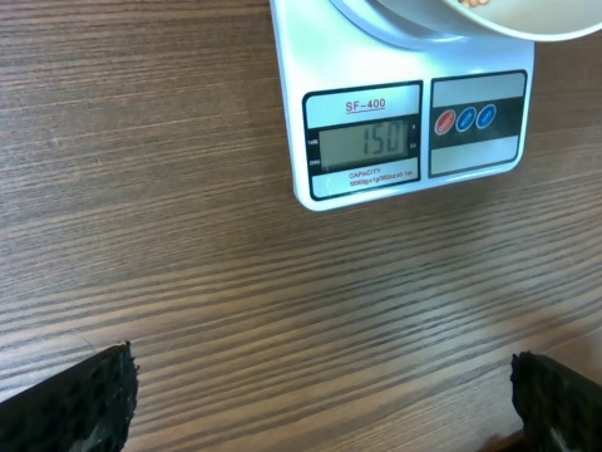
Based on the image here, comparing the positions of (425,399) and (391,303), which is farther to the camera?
(425,399)

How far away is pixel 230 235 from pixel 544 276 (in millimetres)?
245

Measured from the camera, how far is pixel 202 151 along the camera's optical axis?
207 millimetres

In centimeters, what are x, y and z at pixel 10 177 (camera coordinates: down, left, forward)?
(-2.1, 12.6, 18.7)

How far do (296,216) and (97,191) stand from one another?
0.324 feet

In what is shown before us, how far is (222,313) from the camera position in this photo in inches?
9.12

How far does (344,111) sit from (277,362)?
0.500 ft

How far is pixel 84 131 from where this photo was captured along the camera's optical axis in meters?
0.191

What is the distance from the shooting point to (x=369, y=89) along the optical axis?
7.96 inches

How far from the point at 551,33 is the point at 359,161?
0.341 feet

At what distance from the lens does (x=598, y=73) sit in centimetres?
27.0

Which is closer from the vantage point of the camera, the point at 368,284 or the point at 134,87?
the point at 134,87

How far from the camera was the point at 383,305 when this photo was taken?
0.263 metres

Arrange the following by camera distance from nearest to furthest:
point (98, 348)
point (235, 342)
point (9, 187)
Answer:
point (9, 187) → point (98, 348) → point (235, 342)

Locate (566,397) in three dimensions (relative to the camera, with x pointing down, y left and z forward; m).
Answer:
(0.034, -0.052, 0.075)

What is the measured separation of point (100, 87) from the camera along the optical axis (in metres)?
0.188

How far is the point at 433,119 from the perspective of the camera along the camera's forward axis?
0.220 meters
